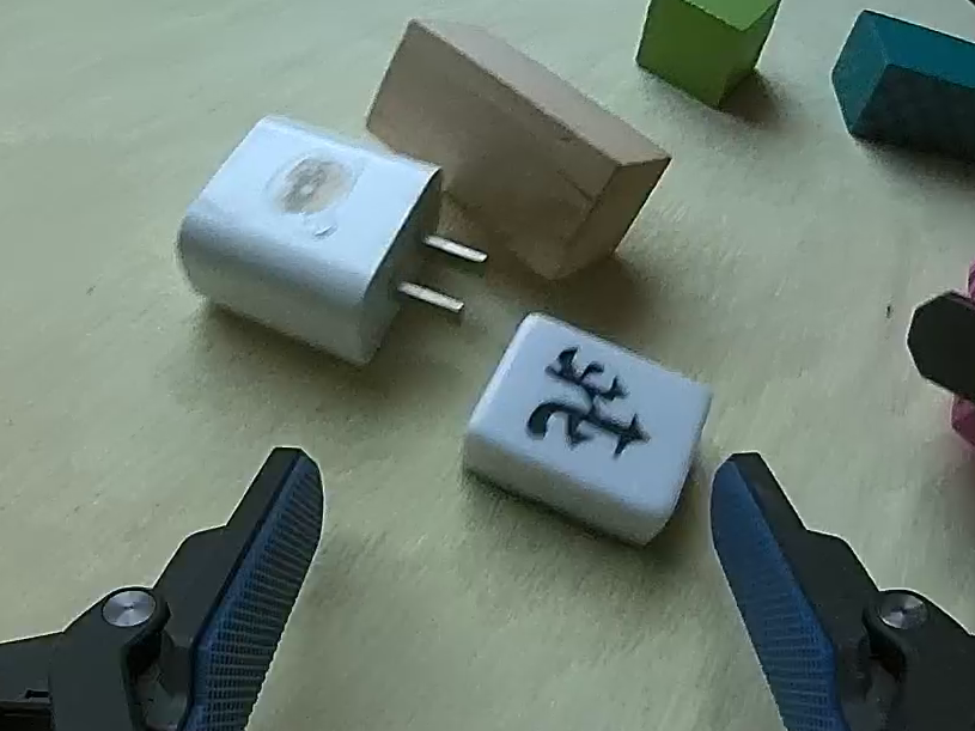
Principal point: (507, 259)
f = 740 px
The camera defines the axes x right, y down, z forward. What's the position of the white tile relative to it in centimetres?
(1.2, 2.7, 12.5)

